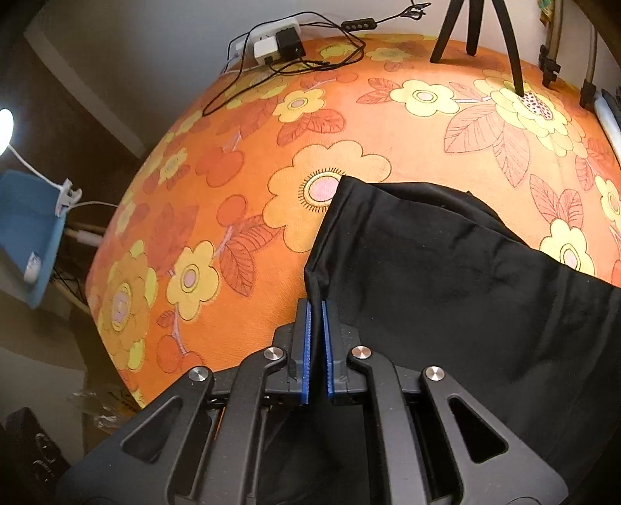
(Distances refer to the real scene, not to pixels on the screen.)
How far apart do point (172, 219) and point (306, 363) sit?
0.788 ft

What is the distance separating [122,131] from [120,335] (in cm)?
157.4

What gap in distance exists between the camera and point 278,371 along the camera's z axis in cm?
6.8

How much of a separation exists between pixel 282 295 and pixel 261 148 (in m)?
0.157

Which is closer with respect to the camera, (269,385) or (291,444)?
(269,385)

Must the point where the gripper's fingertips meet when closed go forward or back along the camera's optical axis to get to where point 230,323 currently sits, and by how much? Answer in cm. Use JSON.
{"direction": "forward", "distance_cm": 3.2}

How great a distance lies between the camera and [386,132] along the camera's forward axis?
188 millimetres

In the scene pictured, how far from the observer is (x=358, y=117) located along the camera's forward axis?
0.207 metres

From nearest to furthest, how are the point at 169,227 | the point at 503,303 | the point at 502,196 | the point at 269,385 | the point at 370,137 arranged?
the point at 269,385
the point at 503,303
the point at 502,196
the point at 370,137
the point at 169,227

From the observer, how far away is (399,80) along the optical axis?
21.7cm

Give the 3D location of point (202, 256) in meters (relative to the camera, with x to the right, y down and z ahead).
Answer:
(-0.097, 0.010, 0.197)

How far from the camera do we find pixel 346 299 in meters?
0.132

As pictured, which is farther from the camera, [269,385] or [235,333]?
[235,333]

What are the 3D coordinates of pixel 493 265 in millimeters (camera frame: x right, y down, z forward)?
(98, 11, 101)

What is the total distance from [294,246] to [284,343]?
0.310ft

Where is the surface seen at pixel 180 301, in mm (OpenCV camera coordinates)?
(-117, 50, 186)

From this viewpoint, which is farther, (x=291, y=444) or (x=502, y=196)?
(x=502, y=196)

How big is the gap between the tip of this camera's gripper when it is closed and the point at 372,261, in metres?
0.043

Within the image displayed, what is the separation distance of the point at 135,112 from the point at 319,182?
135.6cm

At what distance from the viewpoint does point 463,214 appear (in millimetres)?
114

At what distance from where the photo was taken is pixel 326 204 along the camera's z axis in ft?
0.578

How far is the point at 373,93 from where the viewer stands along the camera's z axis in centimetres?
21.8

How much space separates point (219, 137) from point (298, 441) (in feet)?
1.083

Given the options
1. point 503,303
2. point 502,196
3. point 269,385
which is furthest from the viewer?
point 502,196

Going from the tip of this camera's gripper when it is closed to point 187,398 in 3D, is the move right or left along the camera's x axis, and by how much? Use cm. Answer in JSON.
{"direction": "left", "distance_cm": 3.6}

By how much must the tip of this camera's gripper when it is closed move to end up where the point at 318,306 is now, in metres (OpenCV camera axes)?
(0.002, -0.003, 0.001)

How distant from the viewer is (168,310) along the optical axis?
0.187 meters
